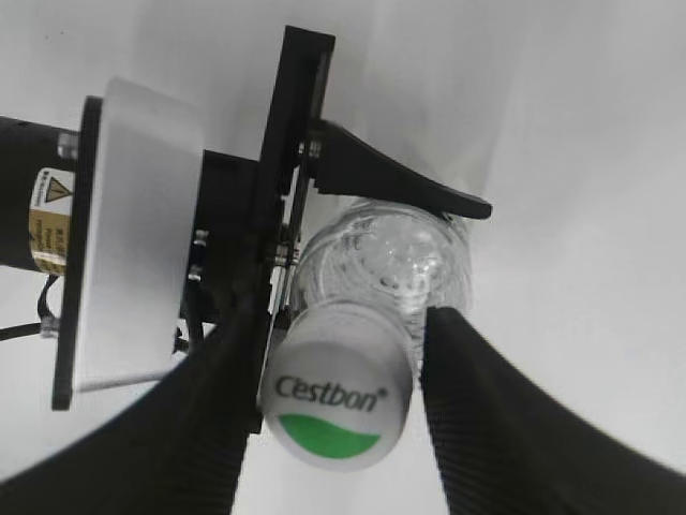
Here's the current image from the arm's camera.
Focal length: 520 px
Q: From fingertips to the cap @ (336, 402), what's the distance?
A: 0.016m
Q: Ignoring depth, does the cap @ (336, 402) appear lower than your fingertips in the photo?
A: yes
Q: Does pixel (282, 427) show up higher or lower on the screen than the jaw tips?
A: lower
